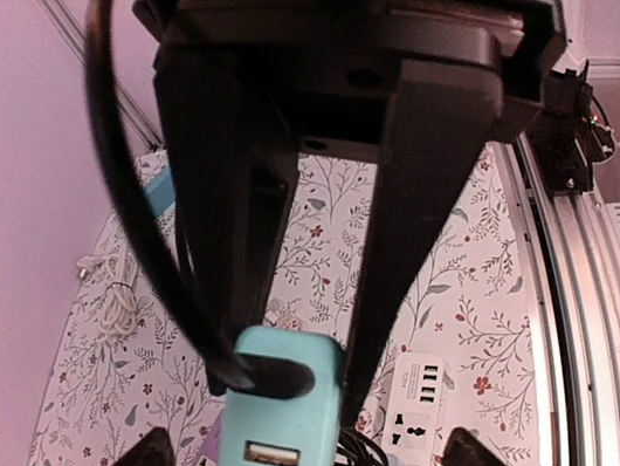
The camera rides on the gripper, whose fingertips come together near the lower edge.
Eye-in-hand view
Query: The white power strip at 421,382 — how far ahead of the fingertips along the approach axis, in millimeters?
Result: 210 millimeters or so.
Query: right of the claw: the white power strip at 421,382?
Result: yes
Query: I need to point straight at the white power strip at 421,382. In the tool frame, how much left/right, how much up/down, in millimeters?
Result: The sideways and vertical offset from the gripper's axis to the white power strip at 421,382 is 109 millimeters to the right and 182 millimeters down.
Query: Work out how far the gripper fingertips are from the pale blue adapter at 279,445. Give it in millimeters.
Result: The fingertips are 18 millimeters from the pale blue adapter at 279,445.
